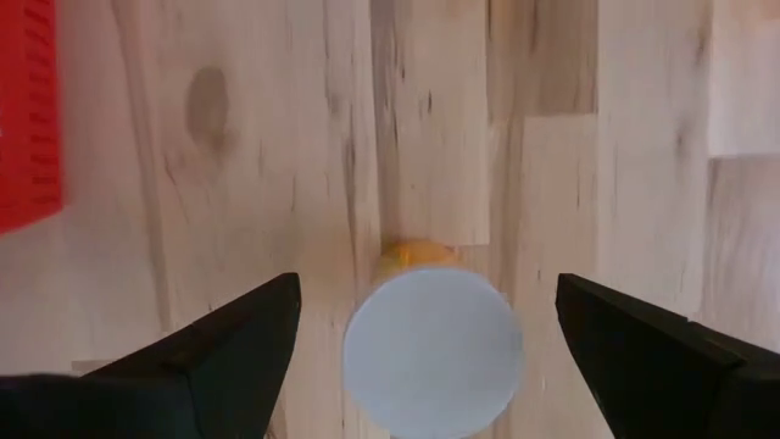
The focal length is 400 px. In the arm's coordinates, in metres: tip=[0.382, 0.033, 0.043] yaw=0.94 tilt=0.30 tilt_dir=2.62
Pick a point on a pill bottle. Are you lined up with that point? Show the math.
Pill bottle: at (433, 349)
Spot straight below the gripper: (435, 287)
Gap right in the image ≈ -0.001 m
Gap up in the image ≈ -0.011 m
Image right, in the arm's axes = (cos(yaw), sin(yaw)) = (cos(0.94), sin(0.94)) = (0.590, 0.808)
Image up, in the arm's axes = (-sin(yaw), cos(yaw)) = (-0.808, 0.590)
Move = gap right * image right + gap up * image up = -0.001 * (0.590, 0.808) + (-0.011) * (-0.808, 0.590) = (0.008, -0.007) m
Target = tip + move = (0.382, 0.033) + (0.008, -0.007) = (0.390, 0.026) m
Distance to move = sqrt(0.008^2 + (-0.007)^2) = 0.011 m
Lined up (within 0.02 m)? 0.011 < 0.02, so yes
